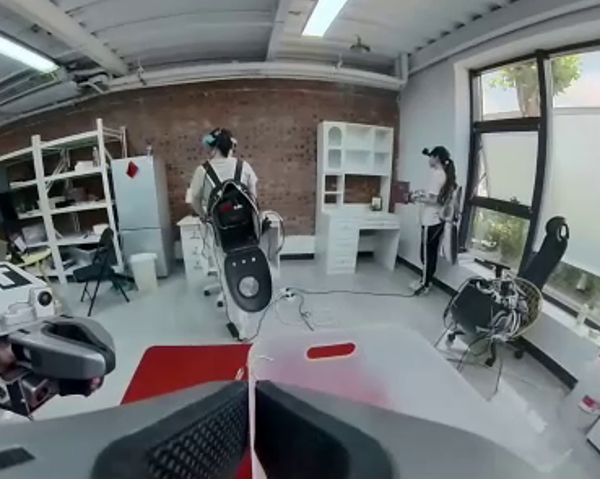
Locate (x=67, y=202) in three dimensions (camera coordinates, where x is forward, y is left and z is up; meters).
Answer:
(2.648, 3.346, 0.641)

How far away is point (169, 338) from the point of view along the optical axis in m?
1.90

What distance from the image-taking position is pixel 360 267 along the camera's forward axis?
150.17 inches

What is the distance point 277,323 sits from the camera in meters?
2.29

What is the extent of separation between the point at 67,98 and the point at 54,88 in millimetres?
473

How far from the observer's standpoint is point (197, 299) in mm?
2611

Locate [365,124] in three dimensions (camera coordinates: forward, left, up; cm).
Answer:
(384.4, -107.3, 184.4)

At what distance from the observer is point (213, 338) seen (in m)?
2.00

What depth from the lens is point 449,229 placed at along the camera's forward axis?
271.5 centimetres

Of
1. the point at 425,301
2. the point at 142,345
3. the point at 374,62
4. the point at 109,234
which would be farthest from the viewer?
the point at 374,62

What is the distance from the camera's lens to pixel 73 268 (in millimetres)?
2709

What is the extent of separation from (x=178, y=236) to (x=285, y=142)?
86.96 inches

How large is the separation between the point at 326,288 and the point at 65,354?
3038 millimetres

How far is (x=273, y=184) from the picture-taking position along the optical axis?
3.74 m

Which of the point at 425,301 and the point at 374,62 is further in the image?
the point at 374,62

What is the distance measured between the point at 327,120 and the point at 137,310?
3.72 meters

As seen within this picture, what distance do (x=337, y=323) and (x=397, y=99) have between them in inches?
145.79

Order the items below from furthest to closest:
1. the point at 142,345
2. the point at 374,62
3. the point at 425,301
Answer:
the point at 374,62
the point at 425,301
the point at 142,345

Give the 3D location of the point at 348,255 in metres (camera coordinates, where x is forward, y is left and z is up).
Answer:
(3.483, -0.687, -0.222)

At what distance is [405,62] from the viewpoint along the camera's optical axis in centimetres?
322.1

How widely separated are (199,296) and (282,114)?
285.3 centimetres

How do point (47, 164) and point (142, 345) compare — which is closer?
point (142, 345)

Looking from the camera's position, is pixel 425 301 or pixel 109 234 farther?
pixel 425 301
